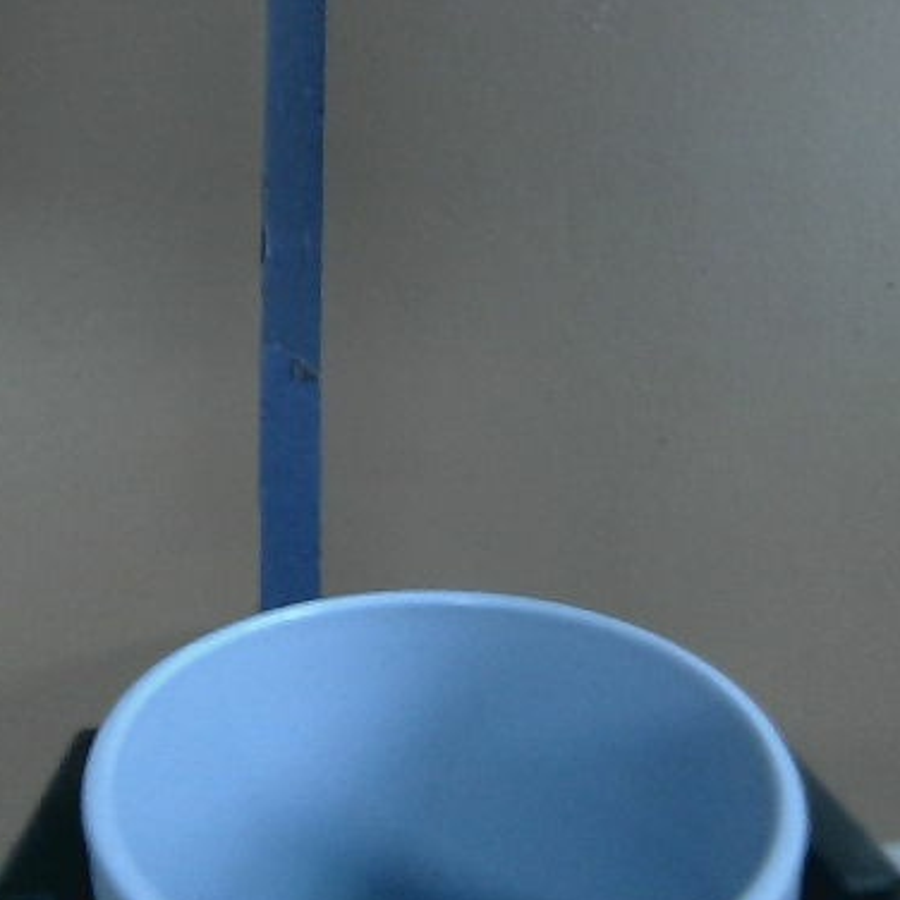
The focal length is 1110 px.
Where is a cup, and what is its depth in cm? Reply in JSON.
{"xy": [400, 759], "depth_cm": 15.3}
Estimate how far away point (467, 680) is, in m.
0.15
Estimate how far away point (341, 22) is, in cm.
19.0
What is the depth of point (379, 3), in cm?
19.1
